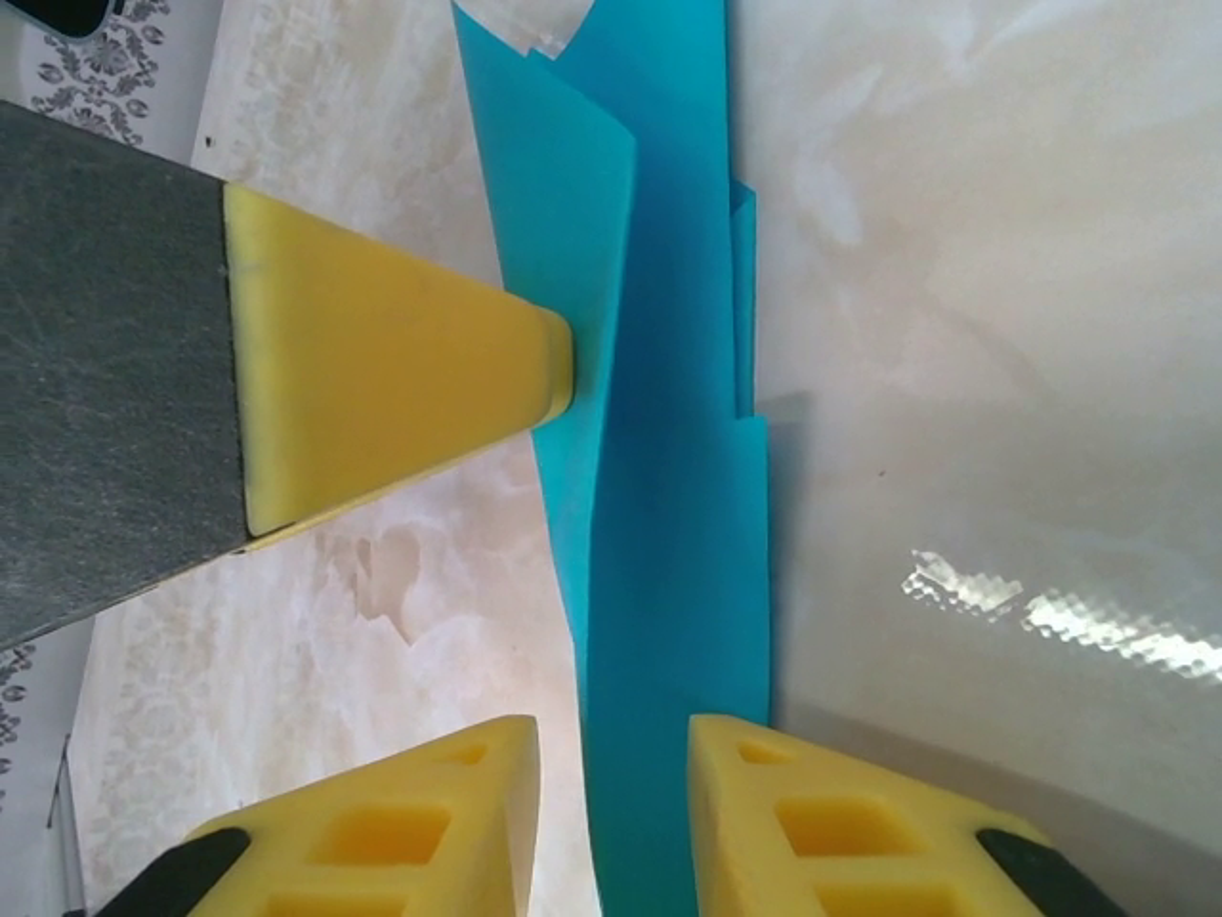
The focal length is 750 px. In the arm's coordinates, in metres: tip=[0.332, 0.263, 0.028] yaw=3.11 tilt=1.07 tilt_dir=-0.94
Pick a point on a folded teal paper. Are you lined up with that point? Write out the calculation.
Folded teal paper: pixel (669, 480)
Going straight down, the gripper lands at: (719, 745)
Gap right in the image ≈ -0.004 m
Gap up in the image ≈ 0.039 m
Image right, in the arm's axes = (cos(yaw), sin(yaw)) = (cos(3.11), sin(3.11)) = (-1.000, 0.032)
Image up, in the arm's axes = (-sin(yaw), cos(yaw)) = (-0.032, -1.000)
Move = gap right · image right + gap up · image up = -0.004 · (-1.000, 0.032) + 0.039 · (-0.032, -1.000) = (0.003, -0.039) m
New position = tip + move = (0.332, 0.263) + (0.003, -0.039) = (0.335, 0.224) m
Length of the move = √(0.003² + (-0.039)²) = 0.039 m
Lined up (within 0.02 m)? 0.039 ≥ 0.02, so no
